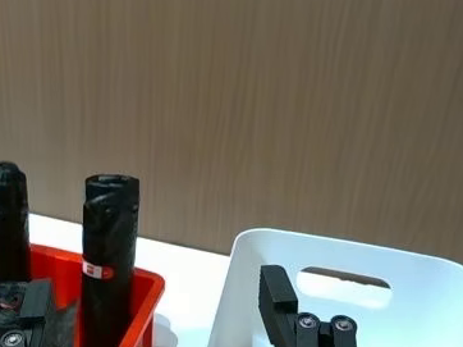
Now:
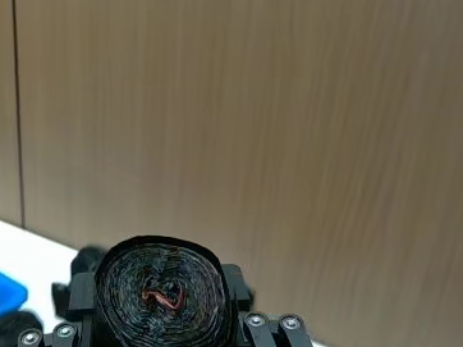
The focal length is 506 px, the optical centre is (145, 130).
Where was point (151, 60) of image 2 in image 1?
[46, 14]
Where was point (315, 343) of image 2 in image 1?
[208, 252]
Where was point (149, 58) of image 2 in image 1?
[43, 12]
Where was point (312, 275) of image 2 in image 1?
[199, 191]
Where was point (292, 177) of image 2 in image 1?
[174, 105]
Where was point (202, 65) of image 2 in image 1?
[91, 14]
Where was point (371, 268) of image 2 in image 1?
[245, 175]
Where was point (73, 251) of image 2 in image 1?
out of view
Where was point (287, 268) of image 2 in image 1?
[178, 187]
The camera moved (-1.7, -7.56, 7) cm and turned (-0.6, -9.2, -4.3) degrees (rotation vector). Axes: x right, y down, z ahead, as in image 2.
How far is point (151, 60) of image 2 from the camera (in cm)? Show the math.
In image 1: (46, 14)
Lens distortion: small
With the camera's turn undone = (46, 14) rotated by (0.6, 9.2, 4.3) degrees = (137, 6)
Shift in y = 6 - 60 = -54 px
Pixels from centre = 6 - 130 = -124 px
Depth = (focal length * move down - pixels from centre * move ahead) / shift = (506 * (-7.56) - (-124) * 7) / (-54) = (-3825.36 - (-868)) / (-54) = -2957.36 / (-54) = 54.8 cm
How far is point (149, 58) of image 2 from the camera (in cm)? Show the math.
In image 1: (43, 12)
Lens distortion: small
With the camera's turn undone = (43, 12) rotated by (0.6, 9.2, 4.3) degrees = (134, 4)
Shift in y = 4 - 58 = -54 px
Pixels from centre = 4 - 130 = -126 px
Depth = (focal length * move down - pixels from centre * move ahead) / shift = (506 * (-7.56) - (-126) * 7) / (-54) = (-3825.36 - (-882)) / (-54) = -2943.36 / (-54) = 54.5 cm
